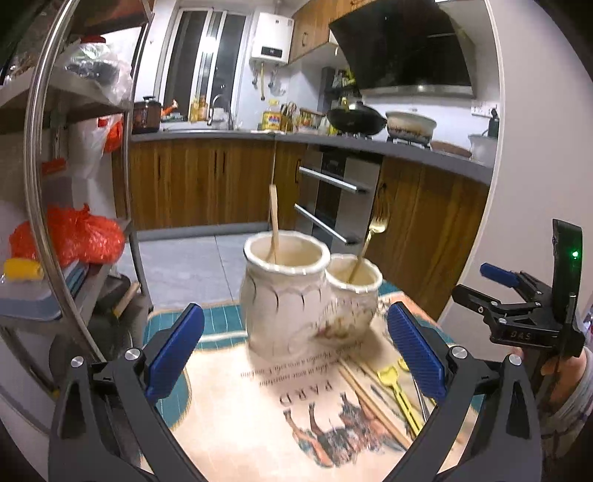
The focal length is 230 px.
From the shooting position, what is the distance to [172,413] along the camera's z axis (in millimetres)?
152

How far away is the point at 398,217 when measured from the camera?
2.170 feet

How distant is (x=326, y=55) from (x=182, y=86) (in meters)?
1.31

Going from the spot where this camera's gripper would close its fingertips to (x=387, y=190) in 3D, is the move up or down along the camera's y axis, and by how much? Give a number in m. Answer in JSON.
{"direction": "up", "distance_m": 0.209}

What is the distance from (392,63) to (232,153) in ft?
3.96

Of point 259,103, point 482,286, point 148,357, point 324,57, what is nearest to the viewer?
point 148,357

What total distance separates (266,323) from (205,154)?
1470 millimetres

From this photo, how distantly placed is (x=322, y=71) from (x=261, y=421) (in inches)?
90.74

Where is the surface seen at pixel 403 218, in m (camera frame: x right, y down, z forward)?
(0.339, -0.077, 0.644)

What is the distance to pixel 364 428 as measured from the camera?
16.5 cm

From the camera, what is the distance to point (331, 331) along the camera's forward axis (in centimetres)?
24.9

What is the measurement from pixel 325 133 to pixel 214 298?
1.45 m

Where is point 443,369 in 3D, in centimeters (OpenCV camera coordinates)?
(5.3, 4.4, 5.8)

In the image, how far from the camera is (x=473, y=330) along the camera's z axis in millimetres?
342

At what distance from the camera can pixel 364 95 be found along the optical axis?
1359 millimetres

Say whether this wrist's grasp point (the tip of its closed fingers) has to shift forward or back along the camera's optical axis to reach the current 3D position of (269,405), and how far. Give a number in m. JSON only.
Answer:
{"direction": "forward", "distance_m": 0.057}

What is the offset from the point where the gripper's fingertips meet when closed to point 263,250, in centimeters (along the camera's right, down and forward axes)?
(-3.2, -2.8, 11.1)

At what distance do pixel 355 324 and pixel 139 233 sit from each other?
5.488 feet

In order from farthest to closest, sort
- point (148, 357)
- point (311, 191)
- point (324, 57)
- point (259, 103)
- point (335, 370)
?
point (259, 103)
point (324, 57)
point (311, 191)
point (335, 370)
point (148, 357)

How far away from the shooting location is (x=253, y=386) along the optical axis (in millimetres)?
206

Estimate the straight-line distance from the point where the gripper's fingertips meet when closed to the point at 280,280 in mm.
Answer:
64

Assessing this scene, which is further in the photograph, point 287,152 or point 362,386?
point 287,152

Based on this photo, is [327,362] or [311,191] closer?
[327,362]

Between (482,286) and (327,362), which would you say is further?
(482,286)

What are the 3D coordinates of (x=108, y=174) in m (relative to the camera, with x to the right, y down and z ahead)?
(-1.230, -0.456, 1.089)

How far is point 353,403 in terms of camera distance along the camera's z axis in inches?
7.66

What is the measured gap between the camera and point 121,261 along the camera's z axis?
3.857 feet
